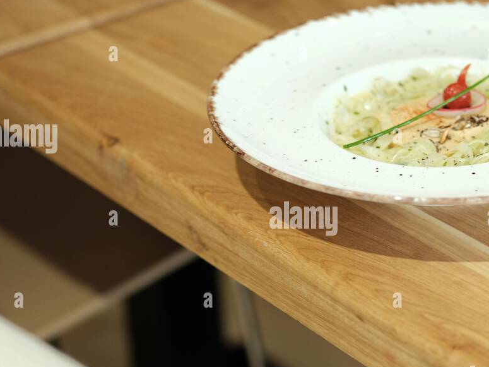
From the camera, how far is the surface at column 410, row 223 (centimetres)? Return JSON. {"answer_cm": 86}
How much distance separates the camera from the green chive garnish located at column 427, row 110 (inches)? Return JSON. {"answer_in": 35}
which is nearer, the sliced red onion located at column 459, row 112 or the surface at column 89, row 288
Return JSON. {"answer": "sliced red onion located at column 459, row 112"}
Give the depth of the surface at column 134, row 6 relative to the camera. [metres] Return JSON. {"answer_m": 1.13}
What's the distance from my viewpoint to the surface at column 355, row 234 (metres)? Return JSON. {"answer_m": 0.86}
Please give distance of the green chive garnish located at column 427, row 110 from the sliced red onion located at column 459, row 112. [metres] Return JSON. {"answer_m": 0.02}
